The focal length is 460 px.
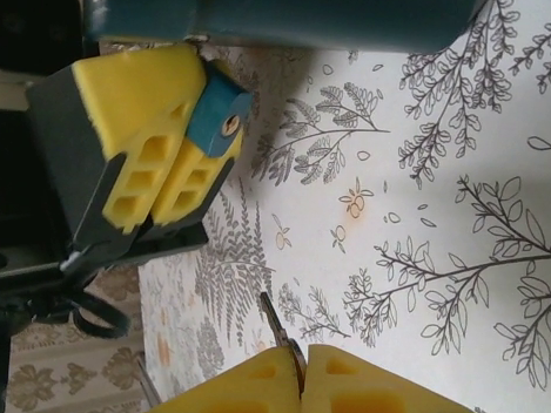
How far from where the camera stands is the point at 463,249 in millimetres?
110

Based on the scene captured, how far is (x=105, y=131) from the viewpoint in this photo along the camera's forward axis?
0.137 m

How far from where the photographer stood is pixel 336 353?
8.5cm

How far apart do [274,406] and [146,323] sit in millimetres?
600

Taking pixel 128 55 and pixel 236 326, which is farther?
pixel 236 326

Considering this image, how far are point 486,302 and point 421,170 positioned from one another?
3.7 centimetres

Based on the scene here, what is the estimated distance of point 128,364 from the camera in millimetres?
746

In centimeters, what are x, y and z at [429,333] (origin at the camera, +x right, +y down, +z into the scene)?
(4.2, 3.4, 12.3)

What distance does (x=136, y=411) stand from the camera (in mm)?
750

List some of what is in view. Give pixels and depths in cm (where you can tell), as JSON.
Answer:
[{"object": "key", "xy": [271, 323]}, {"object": "padlock", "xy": [222, 112], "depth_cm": 14.0}]

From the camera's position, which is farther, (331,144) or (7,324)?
(7,324)

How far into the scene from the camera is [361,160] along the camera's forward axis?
0.479ft

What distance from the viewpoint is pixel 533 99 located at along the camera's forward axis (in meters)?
0.090

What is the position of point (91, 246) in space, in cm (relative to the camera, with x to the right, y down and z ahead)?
(-6.3, 1.4, 15.9)

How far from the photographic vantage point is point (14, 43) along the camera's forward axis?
18.6 cm

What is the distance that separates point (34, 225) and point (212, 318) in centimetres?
17.7

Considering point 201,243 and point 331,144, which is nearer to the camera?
point 331,144

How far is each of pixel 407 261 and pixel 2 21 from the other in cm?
17.8
